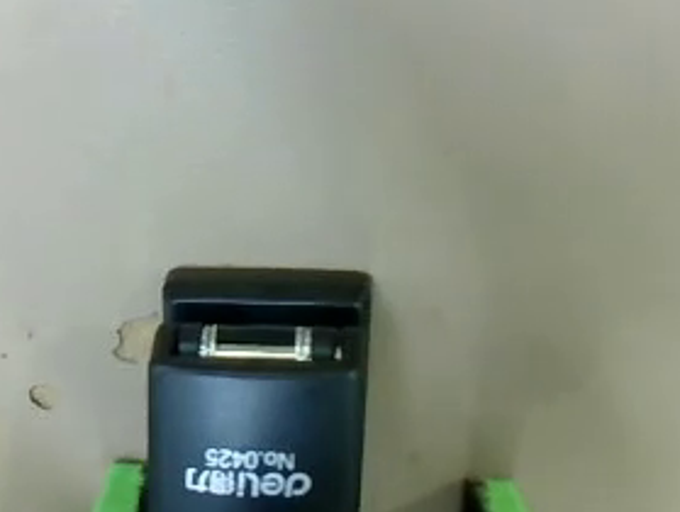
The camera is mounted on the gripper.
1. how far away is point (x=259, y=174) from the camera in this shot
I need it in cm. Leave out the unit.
13.6
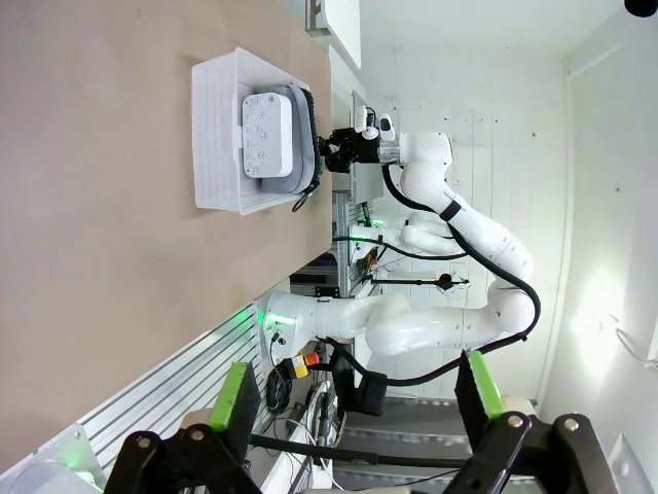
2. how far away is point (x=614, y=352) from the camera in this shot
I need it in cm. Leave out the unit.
210.0
